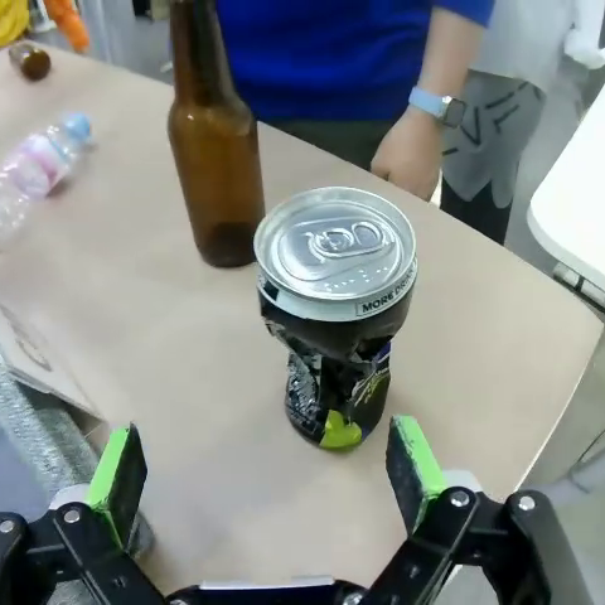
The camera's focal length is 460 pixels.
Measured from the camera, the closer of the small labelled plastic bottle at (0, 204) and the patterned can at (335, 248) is the patterned can.
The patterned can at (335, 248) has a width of 5 cm.
